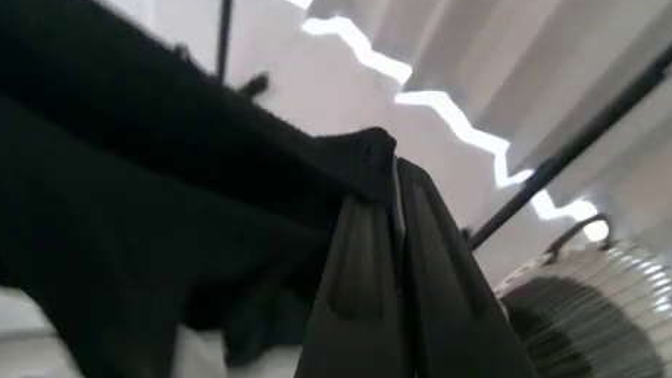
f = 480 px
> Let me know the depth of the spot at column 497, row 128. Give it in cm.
143.8
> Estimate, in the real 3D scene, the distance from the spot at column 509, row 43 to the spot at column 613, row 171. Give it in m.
0.451
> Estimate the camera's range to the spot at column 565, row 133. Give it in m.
1.280
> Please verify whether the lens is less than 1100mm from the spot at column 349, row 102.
Nope.
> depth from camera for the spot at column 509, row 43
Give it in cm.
126.3
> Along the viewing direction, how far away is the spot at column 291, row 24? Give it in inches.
61.6
